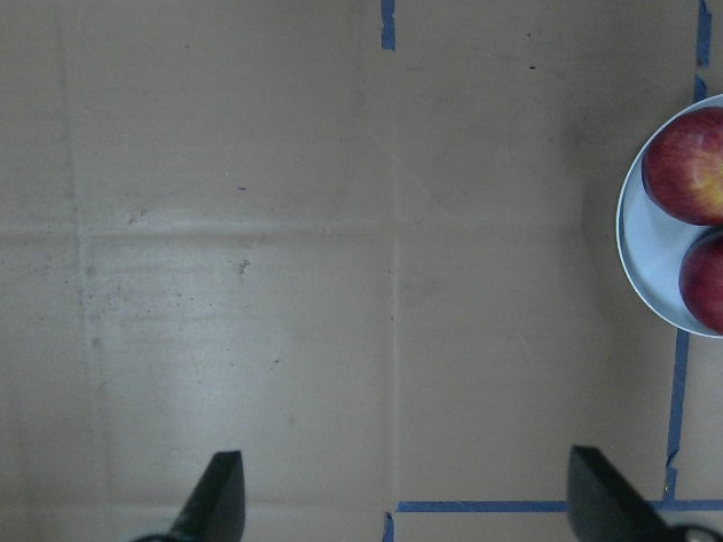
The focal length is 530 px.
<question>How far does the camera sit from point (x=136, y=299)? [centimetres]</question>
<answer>42.9 centimetres</answer>
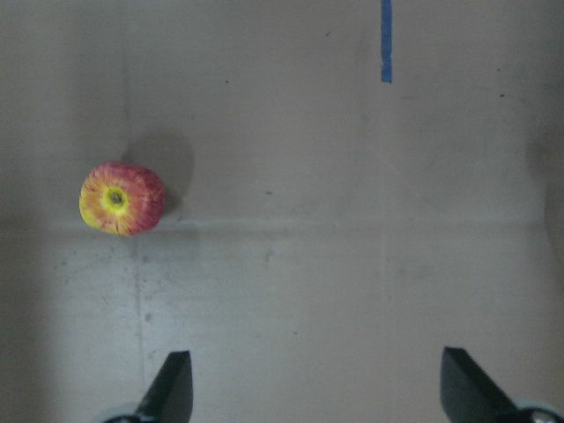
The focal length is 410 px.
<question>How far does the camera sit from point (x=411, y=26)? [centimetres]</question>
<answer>37.9 centimetres</answer>
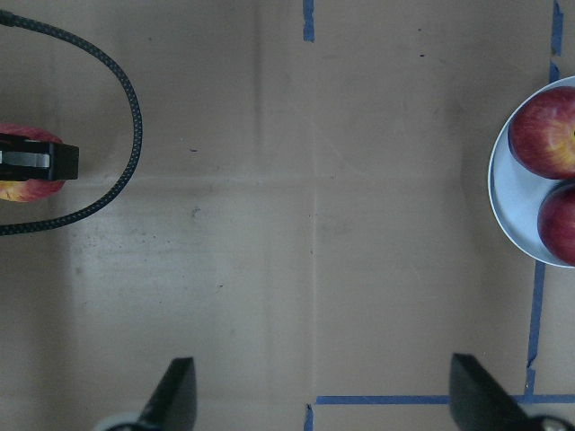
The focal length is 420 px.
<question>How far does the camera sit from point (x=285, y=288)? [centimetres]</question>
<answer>43.4 centimetres</answer>
